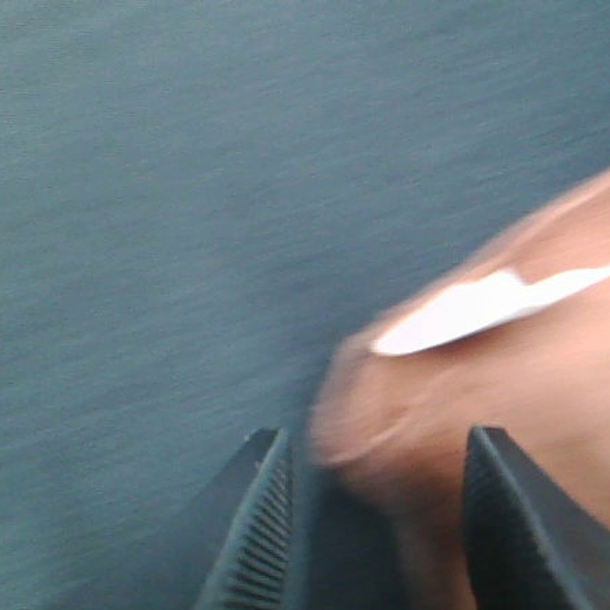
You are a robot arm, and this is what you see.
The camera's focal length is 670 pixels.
If I want the fingers aimed exactly at the white tag near <474, 307>, how do I shift them without going forward?
Right: 1.0 in; up: 0.5 in
Give the along-axis distance from the fingertip plane to the white tag near <474, 307>.
1.9 in
